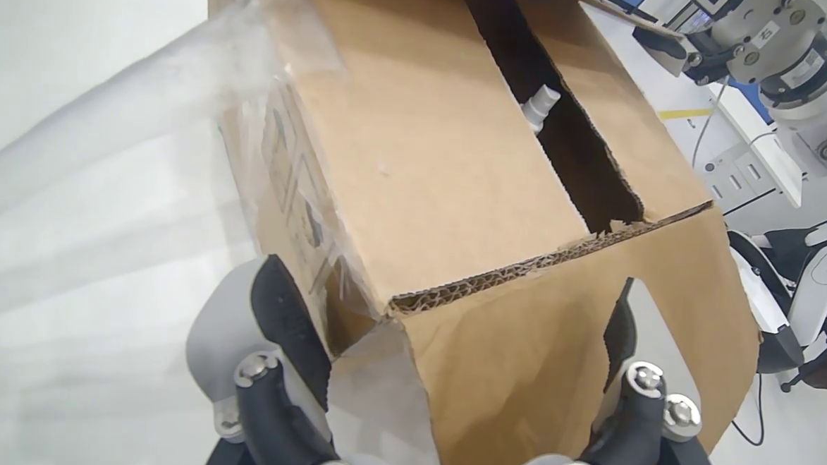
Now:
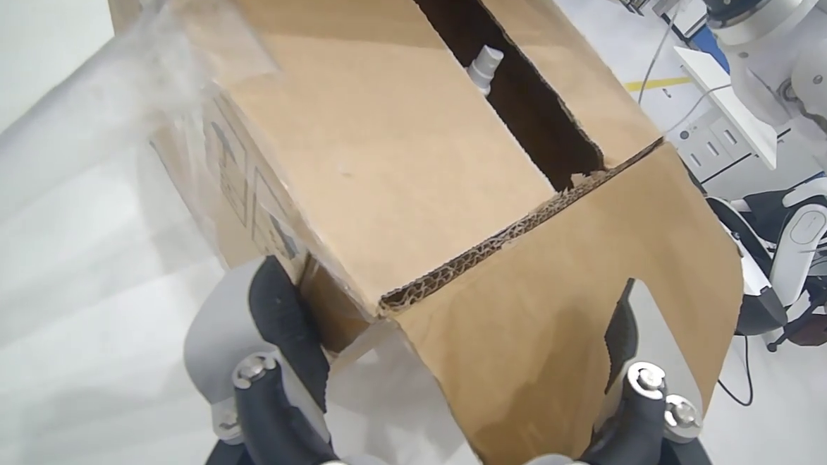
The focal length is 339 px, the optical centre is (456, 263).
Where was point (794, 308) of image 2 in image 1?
[811, 349]
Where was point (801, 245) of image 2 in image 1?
[821, 285]
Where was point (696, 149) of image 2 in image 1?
[718, 181]
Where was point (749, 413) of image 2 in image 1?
[759, 453]
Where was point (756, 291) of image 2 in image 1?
[774, 329]
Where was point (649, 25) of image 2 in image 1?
hidden
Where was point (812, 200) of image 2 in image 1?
out of view
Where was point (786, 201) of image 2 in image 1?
[808, 240]
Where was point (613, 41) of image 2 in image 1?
[641, 69]
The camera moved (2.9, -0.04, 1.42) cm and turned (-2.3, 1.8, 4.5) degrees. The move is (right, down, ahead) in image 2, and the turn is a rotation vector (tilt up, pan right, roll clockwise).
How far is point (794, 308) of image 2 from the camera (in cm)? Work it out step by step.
Same point in image 1: (811, 349)
Lens distortion: too large to triangulate
Depth by eye ≈ 199.5 cm
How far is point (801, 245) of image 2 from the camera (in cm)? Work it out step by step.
Same point in image 1: (821, 285)
Lens distortion: too large to triangulate
Depth by eye ≈ 135.8 cm
